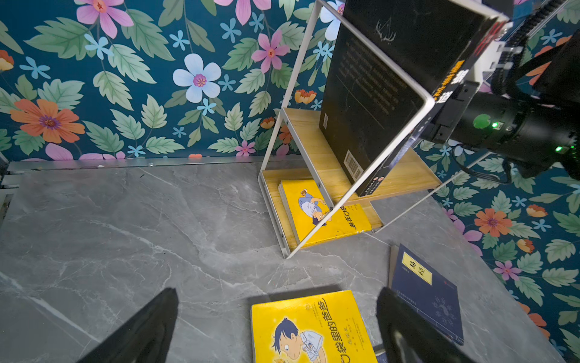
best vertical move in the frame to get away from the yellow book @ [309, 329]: up
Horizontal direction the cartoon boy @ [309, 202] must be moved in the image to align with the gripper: left.
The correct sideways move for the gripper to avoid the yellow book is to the left.
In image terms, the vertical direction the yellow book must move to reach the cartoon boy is up.
